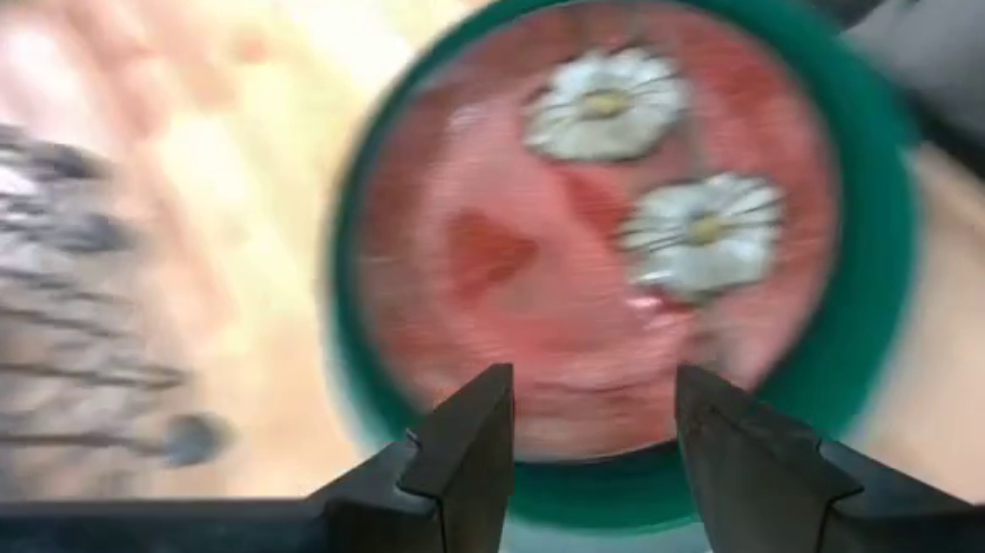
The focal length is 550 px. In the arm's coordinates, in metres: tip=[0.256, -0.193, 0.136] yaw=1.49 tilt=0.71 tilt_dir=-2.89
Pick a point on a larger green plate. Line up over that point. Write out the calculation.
Larger green plate: at (621, 498)
Spot straight below the gripper: (652, 426)
Gap right in the image: about -0.012 m
Gap up in the image: about -0.026 m
Image right, in the arm's axes = (cos(yaw), sin(yaw)) = (cos(1.49), sin(1.49)) = (0.081, 0.997)
Image up, in the arm's axes = (-sin(yaw), cos(yaw)) = (-0.997, 0.081)
Move = gap right * image right + gap up * image up = -0.012 * (0.081, 0.997) + (-0.026) * (-0.997, 0.081) = (0.025, -0.014) m
New position = tip + move = (0.256, -0.193) + (0.025, -0.014) = (0.281, -0.207) m
Length of the move = sqrt(0.025^2 + (-0.014)^2) = 0.029 m
Lined up already (within 0.02 m)? 0.029 >= 0.02, so no
